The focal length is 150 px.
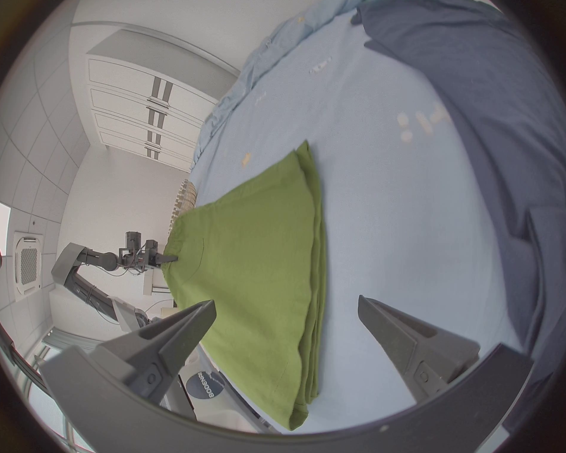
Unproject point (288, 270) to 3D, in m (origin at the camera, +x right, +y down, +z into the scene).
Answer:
(0.005, 0.041, 0.141)

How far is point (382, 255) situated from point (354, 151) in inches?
3.75

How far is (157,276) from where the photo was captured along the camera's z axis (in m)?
2.606

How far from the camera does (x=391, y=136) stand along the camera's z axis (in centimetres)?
10.1

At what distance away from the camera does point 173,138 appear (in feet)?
4.839

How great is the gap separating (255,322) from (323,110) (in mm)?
269

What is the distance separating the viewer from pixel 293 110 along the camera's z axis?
0.220 metres

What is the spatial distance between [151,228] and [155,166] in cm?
120.4

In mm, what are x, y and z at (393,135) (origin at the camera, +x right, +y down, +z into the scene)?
(92, -76, 100)

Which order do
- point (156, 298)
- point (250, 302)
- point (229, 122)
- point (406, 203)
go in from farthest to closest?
point (156, 298) → point (229, 122) → point (250, 302) → point (406, 203)

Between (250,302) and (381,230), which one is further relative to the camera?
(250,302)

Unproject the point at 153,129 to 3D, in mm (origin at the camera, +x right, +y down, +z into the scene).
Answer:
(-1514, -1136, 1272)

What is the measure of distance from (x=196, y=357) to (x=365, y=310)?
435 mm

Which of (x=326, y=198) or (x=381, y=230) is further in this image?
(x=326, y=198)

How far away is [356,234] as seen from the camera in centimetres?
11.2

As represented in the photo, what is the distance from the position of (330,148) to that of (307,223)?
85mm

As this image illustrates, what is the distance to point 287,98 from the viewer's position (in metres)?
0.249

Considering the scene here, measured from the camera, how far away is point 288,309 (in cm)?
12.9

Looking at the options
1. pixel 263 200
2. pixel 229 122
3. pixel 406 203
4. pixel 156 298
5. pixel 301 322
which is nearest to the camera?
pixel 406 203

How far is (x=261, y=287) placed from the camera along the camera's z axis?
0.524 ft

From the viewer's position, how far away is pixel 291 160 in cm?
17.4

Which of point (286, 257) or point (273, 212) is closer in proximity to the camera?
point (286, 257)

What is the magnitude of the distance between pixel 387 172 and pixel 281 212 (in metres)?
0.110
